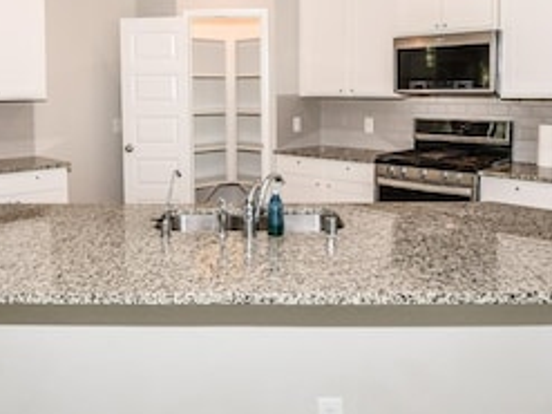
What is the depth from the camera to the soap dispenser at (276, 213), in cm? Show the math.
Edge pixels: (273, 183), (276, 237)
Real size across the view ~ 19.5 cm
Size in pixels = sqrt((276 - 273)**2 + (237 - 183)**2) = 54 px
Focal length ~ 600 px
Depth = focal length * real size / size in pixels = 600 * 19.5 / 54 = 216.7 cm
